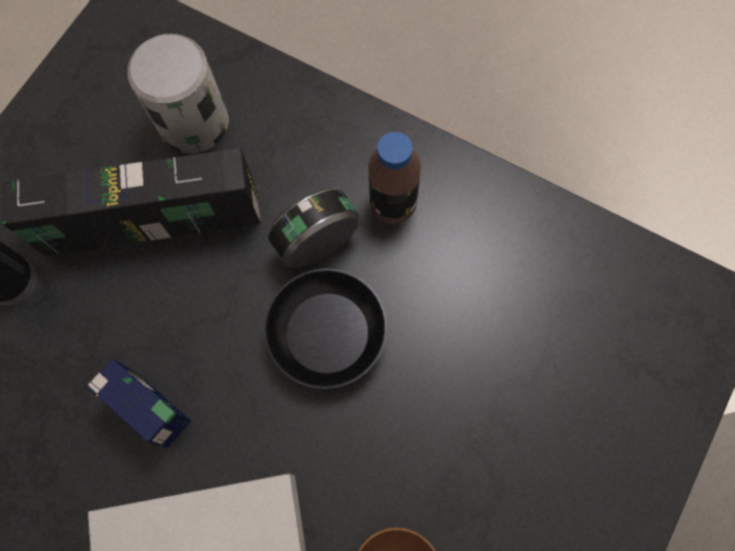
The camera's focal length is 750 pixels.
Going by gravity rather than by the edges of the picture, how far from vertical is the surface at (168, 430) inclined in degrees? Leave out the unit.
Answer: 0
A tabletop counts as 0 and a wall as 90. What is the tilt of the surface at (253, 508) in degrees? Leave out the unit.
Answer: 0
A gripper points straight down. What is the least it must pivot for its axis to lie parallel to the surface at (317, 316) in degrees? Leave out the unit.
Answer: 90
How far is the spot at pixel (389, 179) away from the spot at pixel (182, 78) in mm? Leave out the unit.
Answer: 213
